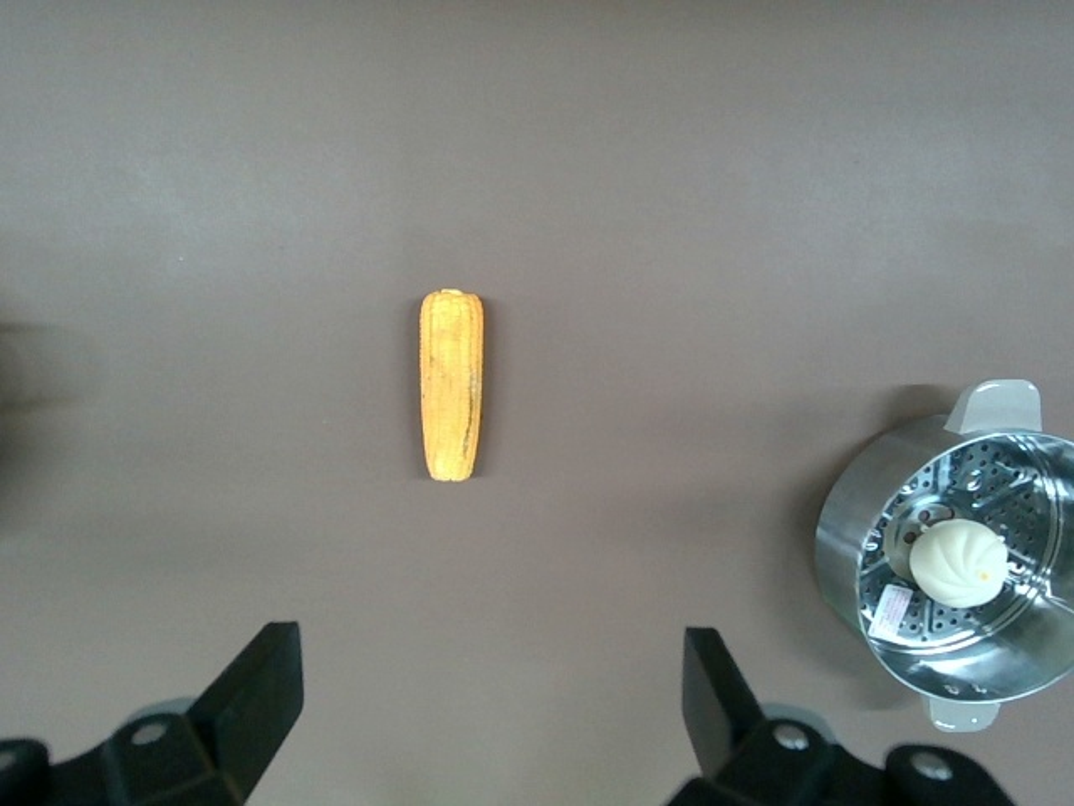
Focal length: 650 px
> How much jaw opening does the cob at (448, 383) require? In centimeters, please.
4.9 centimeters.
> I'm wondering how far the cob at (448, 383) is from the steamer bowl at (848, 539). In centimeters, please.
35.7 centimeters.
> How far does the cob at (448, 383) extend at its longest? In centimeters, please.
15.4 centimeters.
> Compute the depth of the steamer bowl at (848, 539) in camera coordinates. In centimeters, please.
54.4 centimeters.
